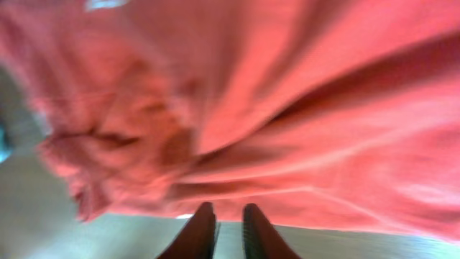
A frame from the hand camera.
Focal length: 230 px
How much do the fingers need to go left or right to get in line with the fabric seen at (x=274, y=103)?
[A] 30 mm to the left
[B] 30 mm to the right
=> [B] 30 mm to the right
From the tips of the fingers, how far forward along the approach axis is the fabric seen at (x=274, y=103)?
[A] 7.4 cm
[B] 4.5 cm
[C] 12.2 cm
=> [A] 7.4 cm
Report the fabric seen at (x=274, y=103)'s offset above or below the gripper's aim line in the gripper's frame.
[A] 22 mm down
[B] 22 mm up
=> [B] 22 mm up
